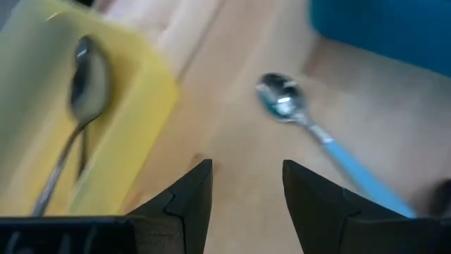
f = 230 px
Q: If you cut the picture in two and binned the half without the light-blue handle, which half, left or right, did you bin? Answer in JSON.
A: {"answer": "left"}
Q: If the light-blue handle gets towed away from the middle of the image, which side goes last, left or right? Answer in JSON.
A: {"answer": "left"}
